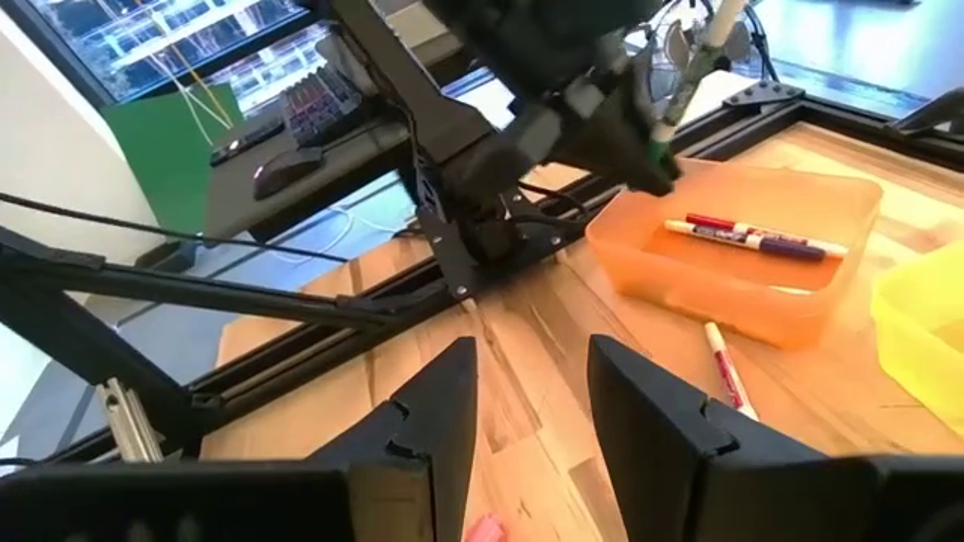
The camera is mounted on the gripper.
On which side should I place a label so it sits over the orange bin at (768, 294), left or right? right
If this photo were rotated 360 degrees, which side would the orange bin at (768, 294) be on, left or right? right
